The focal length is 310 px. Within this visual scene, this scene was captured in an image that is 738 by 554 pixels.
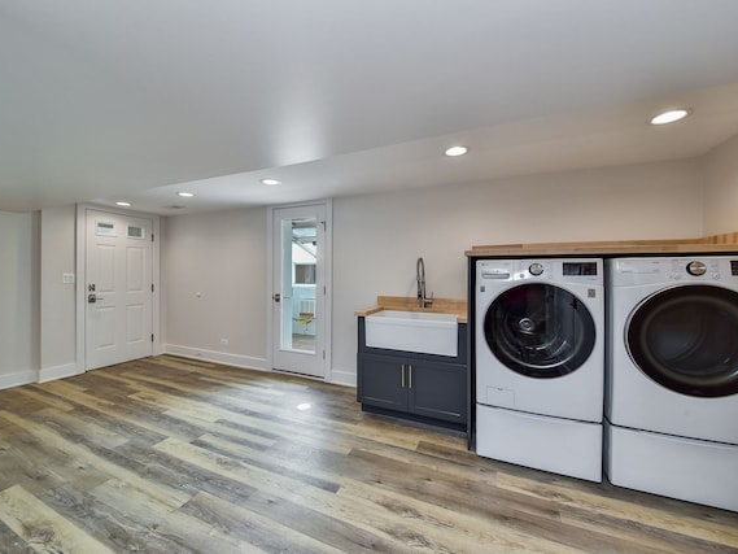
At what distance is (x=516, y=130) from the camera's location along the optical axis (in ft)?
6.29

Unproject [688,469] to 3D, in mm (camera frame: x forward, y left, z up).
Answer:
(1804, -1735, -1050)

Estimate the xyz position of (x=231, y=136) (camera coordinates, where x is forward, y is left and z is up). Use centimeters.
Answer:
(154, 70, 71)

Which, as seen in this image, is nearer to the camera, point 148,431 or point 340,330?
point 148,431

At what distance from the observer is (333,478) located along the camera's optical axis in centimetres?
193

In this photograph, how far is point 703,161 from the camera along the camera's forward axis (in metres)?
2.47

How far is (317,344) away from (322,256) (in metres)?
1.07

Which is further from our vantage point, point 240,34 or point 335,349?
point 335,349

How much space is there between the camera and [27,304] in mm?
3478

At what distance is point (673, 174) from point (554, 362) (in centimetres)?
186

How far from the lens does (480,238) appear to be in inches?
121

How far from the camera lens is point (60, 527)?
1.49m

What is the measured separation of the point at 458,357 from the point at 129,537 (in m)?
2.22

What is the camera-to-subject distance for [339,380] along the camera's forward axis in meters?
3.63

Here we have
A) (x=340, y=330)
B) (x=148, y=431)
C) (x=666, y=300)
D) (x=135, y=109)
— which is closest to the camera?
(x=135, y=109)

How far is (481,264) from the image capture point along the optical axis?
7.20 feet

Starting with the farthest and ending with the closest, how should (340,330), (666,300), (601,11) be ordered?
(340,330) > (666,300) > (601,11)

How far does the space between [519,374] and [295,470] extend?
5.20ft

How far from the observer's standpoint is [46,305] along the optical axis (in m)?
3.50

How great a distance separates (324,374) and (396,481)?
1.91m

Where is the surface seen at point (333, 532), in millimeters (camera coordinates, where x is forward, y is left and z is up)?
(1528, 178, -1253)

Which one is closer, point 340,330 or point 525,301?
point 525,301

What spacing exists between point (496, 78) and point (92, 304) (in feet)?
16.5
